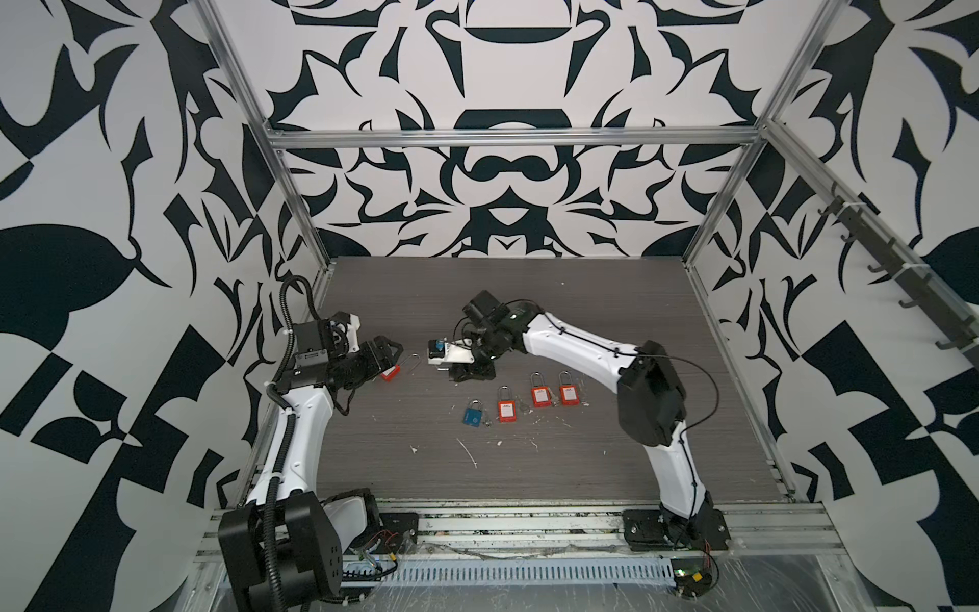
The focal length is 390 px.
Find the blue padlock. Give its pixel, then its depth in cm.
(472, 416), 89.8 cm
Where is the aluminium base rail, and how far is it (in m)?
(445, 531), 0.766 m
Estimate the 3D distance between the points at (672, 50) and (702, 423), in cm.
77.3
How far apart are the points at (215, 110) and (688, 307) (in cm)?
128.2
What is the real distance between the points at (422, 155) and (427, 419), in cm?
67.3
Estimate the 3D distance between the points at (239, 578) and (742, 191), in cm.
128.1
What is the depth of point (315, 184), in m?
1.081
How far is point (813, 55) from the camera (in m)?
0.812
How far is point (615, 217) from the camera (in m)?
1.202
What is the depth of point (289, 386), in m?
0.564
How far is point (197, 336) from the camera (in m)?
0.754
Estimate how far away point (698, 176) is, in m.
1.060
